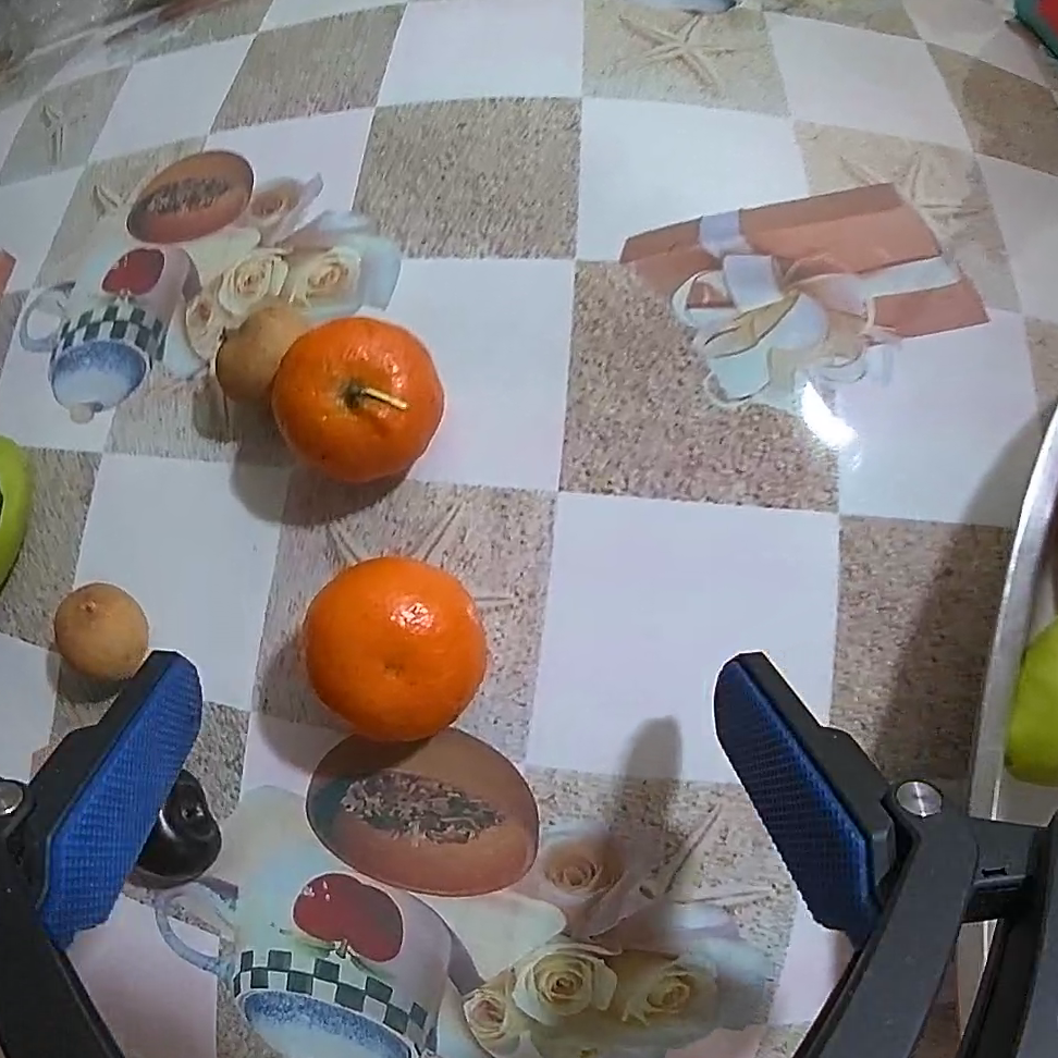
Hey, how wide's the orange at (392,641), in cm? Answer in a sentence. I'd estimate 3.5cm.
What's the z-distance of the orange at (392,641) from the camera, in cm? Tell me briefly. Close to 11.8cm.
